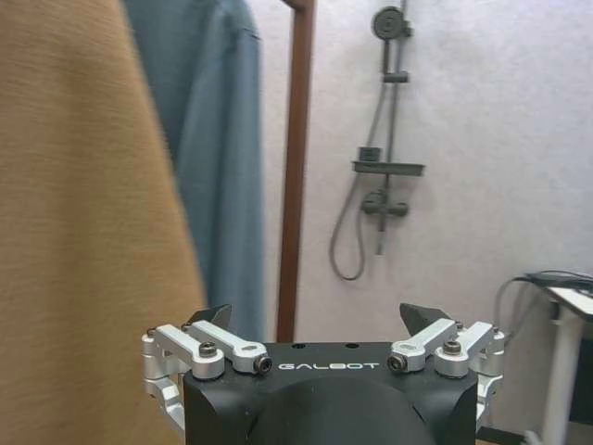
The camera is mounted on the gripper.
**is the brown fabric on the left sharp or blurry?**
blurry

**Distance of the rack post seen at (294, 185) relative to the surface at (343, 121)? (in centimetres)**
88

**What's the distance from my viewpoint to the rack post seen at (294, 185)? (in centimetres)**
81

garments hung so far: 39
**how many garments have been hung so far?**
39 garments

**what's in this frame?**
A black and silver gripper faces hanging brown and blue fabric, a brown post, and a dark shower fixture on a pale wall.

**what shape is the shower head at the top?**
round

